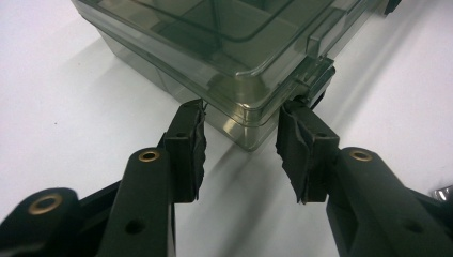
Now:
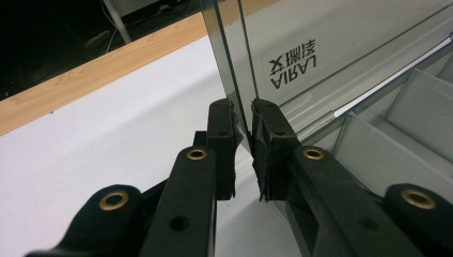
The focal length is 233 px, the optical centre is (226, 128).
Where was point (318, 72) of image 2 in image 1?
out of view
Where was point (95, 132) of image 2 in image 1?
out of view
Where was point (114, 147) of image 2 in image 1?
out of view
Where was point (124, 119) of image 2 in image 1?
out of view
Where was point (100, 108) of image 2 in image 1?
out of view
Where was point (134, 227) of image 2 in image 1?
on the gripper
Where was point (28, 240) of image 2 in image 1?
out of view
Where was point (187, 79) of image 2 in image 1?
out of view
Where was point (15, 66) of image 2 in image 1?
out of view
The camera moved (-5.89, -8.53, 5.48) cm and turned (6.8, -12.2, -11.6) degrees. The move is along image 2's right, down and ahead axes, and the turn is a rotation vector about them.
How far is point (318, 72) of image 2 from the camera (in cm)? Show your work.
Match in image 1: out of view, so can't triangulate
Depth by eye ≈ 12.7 cm
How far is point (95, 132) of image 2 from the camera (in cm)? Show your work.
Match in image 1: out of view, so can't triangulate
Depth by eye ≈ 18.7 cm
